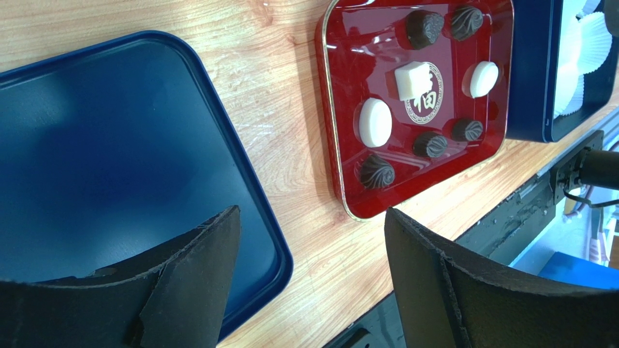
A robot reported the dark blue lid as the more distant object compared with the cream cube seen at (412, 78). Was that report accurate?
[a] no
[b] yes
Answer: [a]
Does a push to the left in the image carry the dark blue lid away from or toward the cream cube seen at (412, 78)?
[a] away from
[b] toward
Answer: [a]
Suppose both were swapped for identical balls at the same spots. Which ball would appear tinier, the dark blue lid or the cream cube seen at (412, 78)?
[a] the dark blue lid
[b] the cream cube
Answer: [b]
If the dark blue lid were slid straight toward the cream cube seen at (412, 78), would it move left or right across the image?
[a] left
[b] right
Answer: [b]
